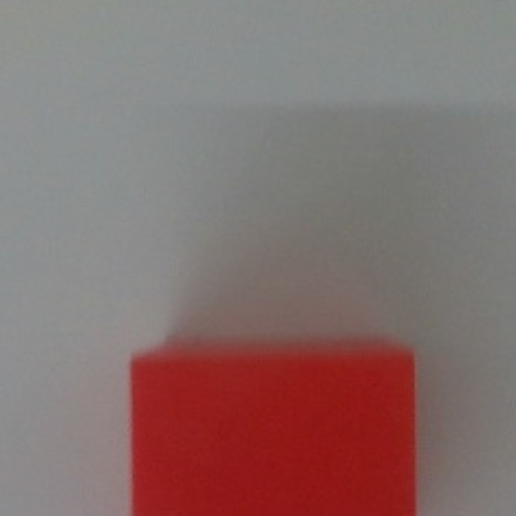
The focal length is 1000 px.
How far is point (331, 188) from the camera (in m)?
0.229
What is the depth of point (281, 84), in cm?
22.9
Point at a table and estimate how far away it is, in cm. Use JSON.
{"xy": [7, 338], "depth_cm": 23.4}
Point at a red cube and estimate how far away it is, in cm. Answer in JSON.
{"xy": [274, 495], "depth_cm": 17.3}
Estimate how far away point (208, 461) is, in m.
0.175
